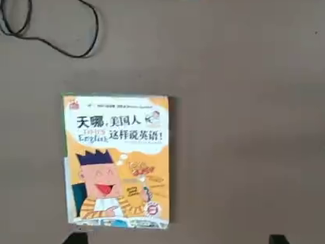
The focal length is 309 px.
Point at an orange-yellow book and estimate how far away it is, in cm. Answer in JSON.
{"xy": [118, 160], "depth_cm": 53.0}
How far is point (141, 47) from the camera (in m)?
0.515
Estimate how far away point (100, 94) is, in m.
0.532
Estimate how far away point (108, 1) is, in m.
0.500
